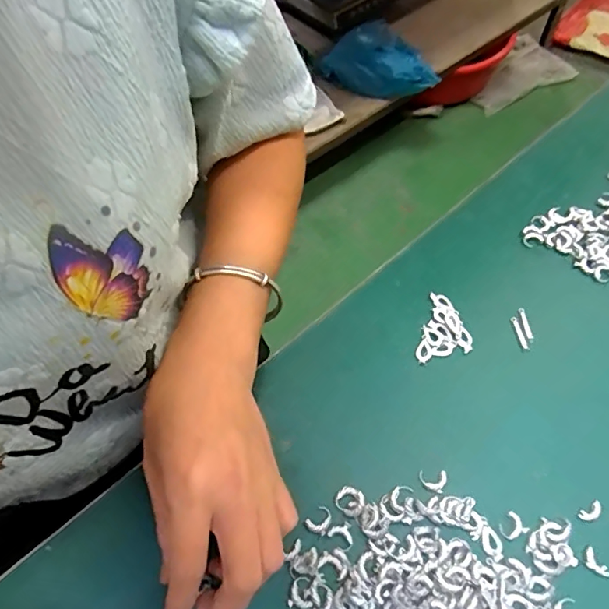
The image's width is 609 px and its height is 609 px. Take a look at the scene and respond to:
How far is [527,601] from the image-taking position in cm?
24.4

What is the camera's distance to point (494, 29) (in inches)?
59.31

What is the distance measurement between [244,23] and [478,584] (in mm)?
295

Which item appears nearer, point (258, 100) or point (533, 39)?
point (258, 100)

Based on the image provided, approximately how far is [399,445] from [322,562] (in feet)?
0.249

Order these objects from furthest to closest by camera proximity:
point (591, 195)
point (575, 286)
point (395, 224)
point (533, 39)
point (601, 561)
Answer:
1. point (533, 39)
2. point (395, 224)
3. point (591, 195)
4. point (575, 286)
5. point (601, 561)

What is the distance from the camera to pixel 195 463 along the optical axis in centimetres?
21.8

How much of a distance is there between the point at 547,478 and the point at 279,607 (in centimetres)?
16.1

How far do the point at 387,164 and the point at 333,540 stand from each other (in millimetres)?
1284

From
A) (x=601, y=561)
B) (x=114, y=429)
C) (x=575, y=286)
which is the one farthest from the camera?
(x=575, y=286)

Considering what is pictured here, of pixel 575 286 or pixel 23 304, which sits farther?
pixel 575 286

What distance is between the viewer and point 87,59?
180 mm

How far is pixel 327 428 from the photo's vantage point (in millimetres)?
290

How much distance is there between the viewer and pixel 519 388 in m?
0.305

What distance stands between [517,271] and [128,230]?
266mm

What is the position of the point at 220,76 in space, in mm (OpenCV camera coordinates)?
(-43, -117, 251)

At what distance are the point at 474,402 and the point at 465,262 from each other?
0.104 metres

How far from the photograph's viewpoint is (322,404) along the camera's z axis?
0.297 m

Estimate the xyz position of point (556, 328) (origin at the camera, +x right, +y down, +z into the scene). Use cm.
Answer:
(16.5, 1.6, 32.2)

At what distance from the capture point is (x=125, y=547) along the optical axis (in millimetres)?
264

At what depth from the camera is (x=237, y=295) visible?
296 mm

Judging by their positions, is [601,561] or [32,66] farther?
[601,561]

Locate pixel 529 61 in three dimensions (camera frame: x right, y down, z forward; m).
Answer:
(0.734, -0.790, 1.599)
